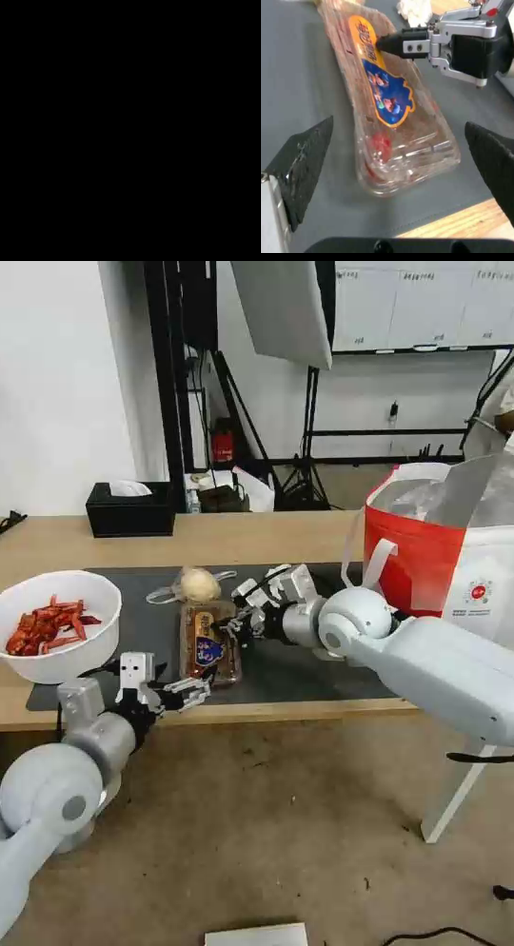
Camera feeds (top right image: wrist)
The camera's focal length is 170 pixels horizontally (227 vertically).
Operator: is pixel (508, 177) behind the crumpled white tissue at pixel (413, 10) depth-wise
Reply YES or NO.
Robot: NO
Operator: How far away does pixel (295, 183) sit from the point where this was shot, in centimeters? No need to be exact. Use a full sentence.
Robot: Looking through the camera, pixel (295, 183) is about 8 centimeters away.
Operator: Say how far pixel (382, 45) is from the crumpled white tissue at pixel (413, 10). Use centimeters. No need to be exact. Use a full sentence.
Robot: A straight line from pixel (382, 45) to the crumpled white tissue at pixel (413, 10) would be 20 centimeters long.
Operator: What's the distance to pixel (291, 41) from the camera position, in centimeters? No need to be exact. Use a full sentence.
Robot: Pixel (291, 41) sits 20 centimeters from the camera.
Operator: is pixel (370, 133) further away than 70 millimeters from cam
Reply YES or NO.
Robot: YES
